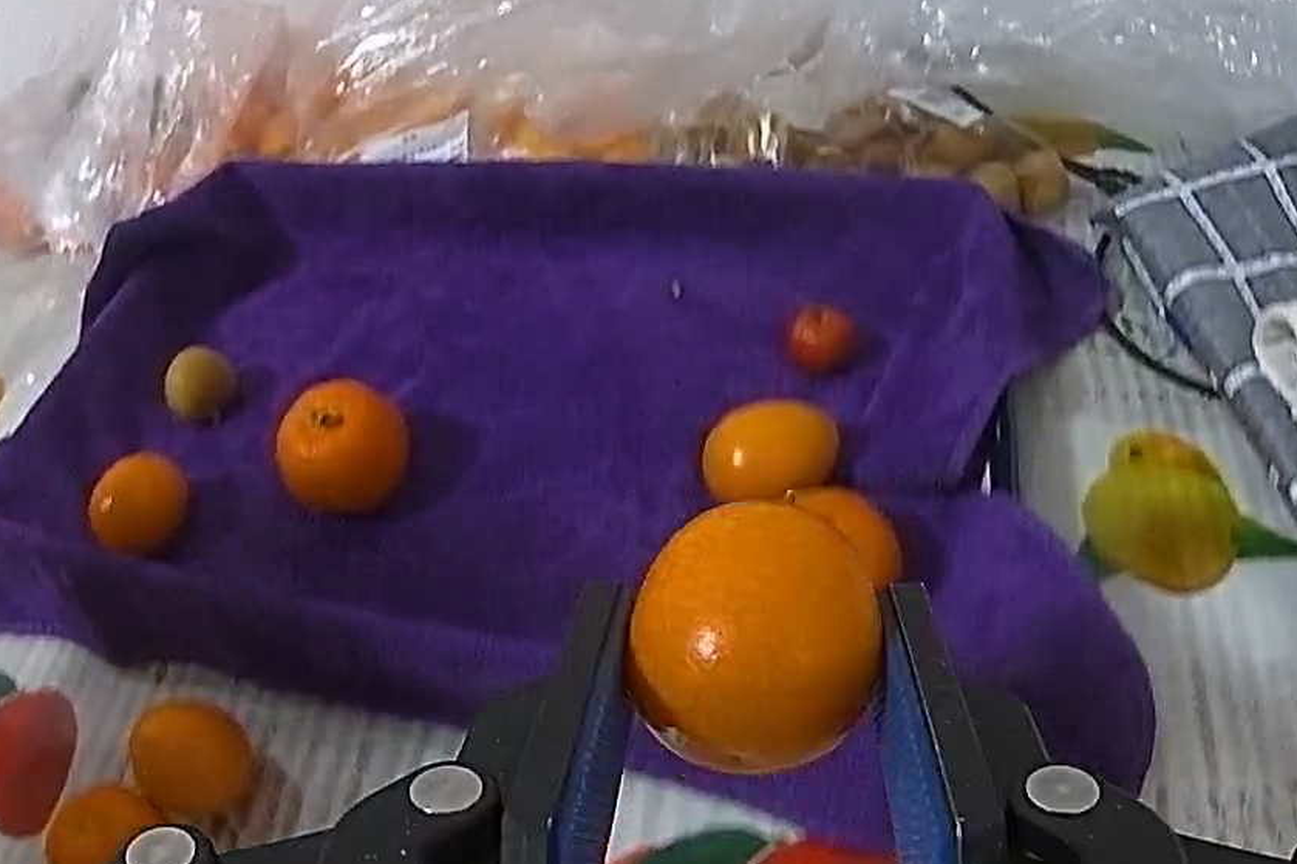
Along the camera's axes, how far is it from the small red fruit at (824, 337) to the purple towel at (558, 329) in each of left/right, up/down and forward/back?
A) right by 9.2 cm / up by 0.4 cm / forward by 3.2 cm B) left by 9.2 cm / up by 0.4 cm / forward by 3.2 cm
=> B
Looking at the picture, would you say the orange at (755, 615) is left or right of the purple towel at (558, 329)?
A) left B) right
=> B
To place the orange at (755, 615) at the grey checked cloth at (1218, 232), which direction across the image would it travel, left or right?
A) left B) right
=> B
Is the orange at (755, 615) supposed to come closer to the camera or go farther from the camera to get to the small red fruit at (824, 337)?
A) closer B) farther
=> B
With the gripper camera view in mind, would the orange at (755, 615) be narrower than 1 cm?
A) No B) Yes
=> A
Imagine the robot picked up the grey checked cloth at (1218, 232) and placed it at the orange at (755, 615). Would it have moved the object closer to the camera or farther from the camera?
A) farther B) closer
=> B
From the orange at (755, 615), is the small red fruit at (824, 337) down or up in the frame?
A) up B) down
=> A
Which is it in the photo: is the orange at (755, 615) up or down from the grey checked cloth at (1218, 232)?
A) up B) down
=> B
